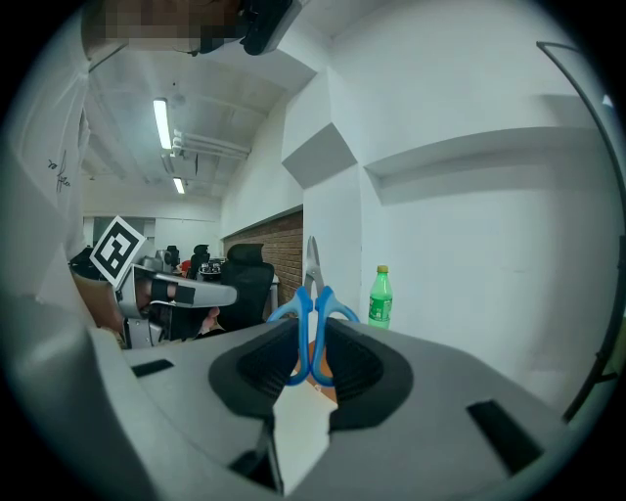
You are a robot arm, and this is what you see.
Measured point to point, the surface at x=392, y=186 and the green bottle at x=380, y=296 are 0.550 m apart.
Comparing how far the green bottle at x=380, y=296 and the surface at x=325, y=244 are from the camera, the farther is the surface at x=325, y=244.
Seen from the camera, the surface at x=242, y=275 lies at a depth of 1.020 m.
The surface at x=282, y=169 appears at a camera distance of 1.217 m.
The distance from the surface at x=282, y=169 to the surface at x=228, y=221 is 2.697 m.
The depth of the surface at x=438, y=203 is 0.481 m.
Between the surface at x=228, y=221 and the surface at x=371, y=193, the nearer to the camera turns out to be the surface at x=371, y=193.
